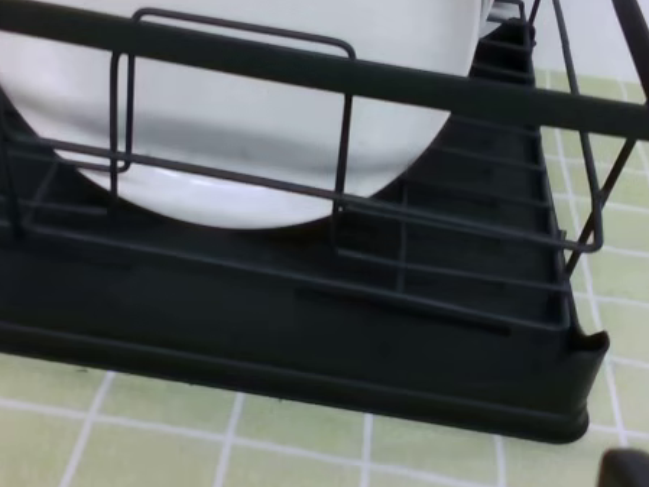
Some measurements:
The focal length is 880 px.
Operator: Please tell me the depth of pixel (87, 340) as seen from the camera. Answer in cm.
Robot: Approximately 31.3 cm.
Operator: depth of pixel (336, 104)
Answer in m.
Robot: Roughly 0.372 m.
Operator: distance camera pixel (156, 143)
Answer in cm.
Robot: Around 37.7 cm.
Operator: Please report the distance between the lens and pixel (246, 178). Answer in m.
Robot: About 0.325 m.
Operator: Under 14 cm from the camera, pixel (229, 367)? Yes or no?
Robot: no
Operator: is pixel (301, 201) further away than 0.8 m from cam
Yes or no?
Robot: no
